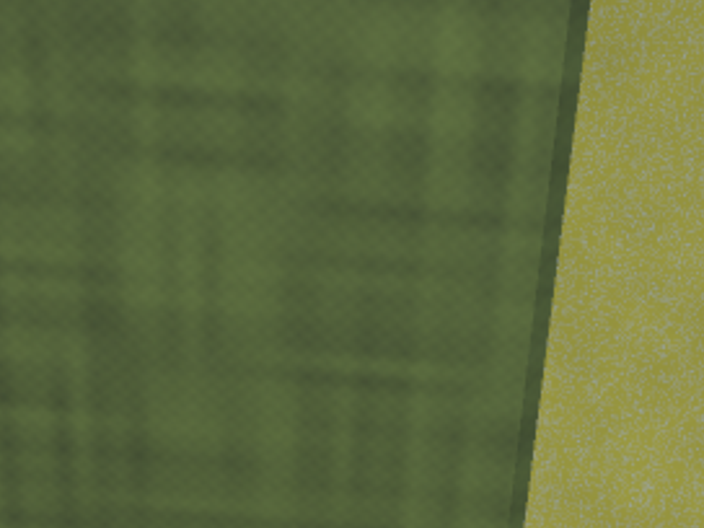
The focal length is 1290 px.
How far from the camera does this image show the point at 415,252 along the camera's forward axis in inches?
5.22

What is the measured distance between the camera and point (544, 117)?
0.406ft

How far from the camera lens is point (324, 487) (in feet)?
0.48

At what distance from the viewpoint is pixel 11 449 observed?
0.15 m

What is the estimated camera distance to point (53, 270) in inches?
5.46

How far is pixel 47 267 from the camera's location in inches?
5.46

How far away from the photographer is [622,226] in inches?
36.61

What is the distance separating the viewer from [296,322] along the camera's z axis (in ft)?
0.45
